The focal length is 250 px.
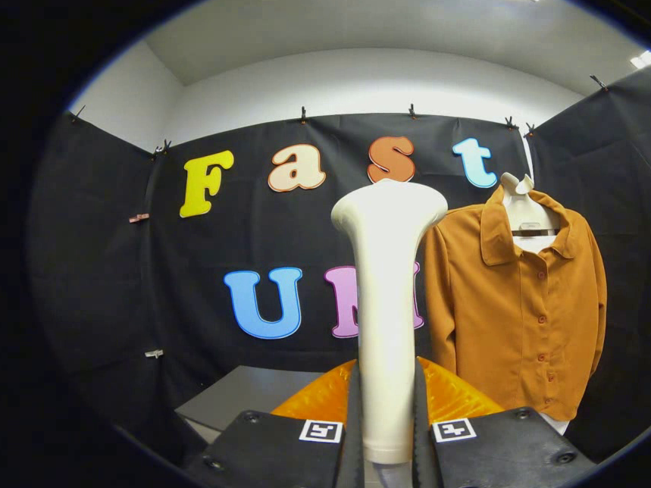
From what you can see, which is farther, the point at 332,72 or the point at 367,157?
the point at 332,72

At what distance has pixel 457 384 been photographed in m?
0.085

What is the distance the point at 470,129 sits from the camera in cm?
97.0

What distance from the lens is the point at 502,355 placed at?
311 mm

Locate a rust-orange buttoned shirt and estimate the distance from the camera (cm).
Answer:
(516,311), 32.2 cm

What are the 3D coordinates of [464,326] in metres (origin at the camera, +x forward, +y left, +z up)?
(0.346, -0.227, -0.162)

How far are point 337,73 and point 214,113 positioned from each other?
2.411ft

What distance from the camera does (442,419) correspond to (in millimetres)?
62

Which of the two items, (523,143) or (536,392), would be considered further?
(523,143)

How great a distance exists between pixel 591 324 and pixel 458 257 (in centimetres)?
38.2

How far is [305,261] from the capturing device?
952 millimetres

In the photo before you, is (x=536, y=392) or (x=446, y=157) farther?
(x=446, y=157)

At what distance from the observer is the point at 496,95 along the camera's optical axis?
0.995m

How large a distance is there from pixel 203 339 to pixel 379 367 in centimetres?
111.1

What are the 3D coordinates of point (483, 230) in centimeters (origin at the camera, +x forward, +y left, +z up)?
(37.3, -27.6, 3.0)

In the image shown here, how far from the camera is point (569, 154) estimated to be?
639mm

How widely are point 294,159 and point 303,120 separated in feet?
0.806

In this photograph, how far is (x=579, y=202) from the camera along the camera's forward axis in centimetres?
62.2
